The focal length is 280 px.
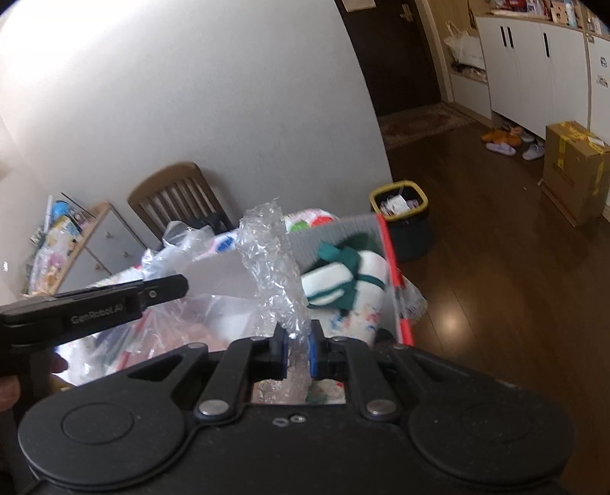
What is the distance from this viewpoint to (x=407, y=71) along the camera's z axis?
2.097 metres

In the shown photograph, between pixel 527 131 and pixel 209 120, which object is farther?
pixel 527 131

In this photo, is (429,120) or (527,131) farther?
(429,120)

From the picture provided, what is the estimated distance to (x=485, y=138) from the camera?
1638 mm

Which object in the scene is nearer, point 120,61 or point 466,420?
point 466,420

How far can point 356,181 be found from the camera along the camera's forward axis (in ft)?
4.002

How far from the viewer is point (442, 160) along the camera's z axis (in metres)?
1.694

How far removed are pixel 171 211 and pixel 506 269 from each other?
1539mm

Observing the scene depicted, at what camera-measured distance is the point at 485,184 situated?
4.555 ft

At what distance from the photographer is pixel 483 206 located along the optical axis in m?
1.280

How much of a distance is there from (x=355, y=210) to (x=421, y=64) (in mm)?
1988

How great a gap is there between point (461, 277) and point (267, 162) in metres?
0.961

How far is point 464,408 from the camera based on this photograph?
5.0 centimetres

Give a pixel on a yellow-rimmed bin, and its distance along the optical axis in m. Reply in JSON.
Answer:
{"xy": [398, 204], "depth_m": 1.155}

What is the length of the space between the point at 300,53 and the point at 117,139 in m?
0.829

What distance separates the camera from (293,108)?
0.985m

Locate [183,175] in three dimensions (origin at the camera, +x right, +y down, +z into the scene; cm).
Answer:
(-46.7, -34.1, 104.7)

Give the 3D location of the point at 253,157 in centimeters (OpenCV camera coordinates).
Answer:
(-18.8, -42.2, 111.5)
